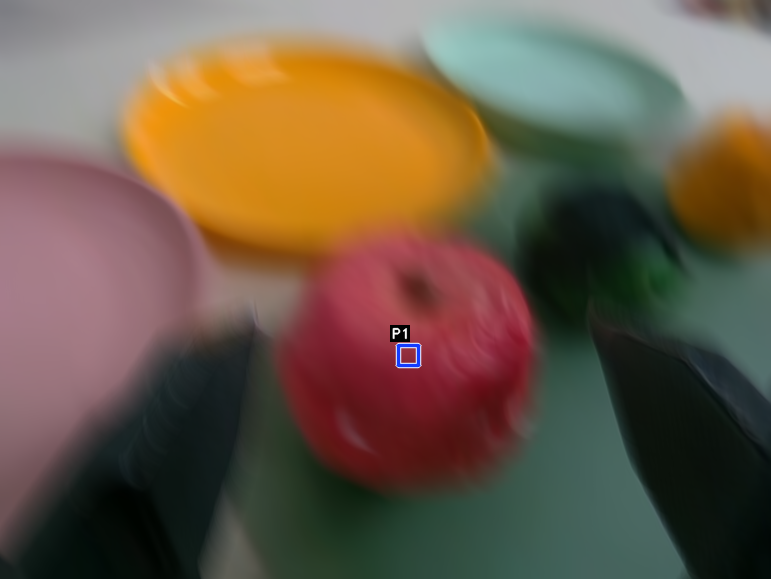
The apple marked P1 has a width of 6.7 cm.
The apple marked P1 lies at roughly 11.1 cm from the camera.
